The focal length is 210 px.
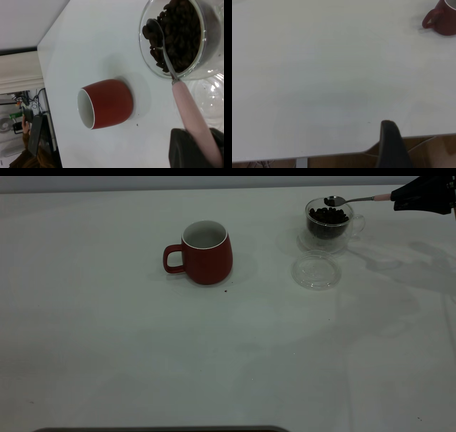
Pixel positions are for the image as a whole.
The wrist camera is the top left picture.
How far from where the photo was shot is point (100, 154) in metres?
0.60

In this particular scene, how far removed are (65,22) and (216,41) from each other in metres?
0.50

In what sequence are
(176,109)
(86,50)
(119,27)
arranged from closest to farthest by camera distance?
(176,109), (119,27), (86,50)

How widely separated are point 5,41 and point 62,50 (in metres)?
0.30

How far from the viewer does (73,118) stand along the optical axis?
73.6 centimetres

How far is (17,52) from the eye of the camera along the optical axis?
993 millimetres

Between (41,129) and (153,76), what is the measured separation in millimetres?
1170

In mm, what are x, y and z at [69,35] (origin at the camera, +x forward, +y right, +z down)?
(615, -116, -146)

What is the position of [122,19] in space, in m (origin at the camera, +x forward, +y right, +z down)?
(0.392, 0.022, -0.122)

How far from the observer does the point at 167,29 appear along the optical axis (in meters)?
0.23

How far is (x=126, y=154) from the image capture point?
0.48 m

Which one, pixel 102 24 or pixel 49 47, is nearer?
pixel 102 24

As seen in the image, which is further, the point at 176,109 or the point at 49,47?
the point at 49,47

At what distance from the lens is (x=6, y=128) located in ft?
8.82

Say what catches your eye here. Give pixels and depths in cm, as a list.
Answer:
- pink spoon [189,112]: 12.3 cm

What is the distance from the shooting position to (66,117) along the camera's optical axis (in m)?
0.80

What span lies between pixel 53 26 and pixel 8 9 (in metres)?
0.16

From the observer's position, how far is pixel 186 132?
116mm
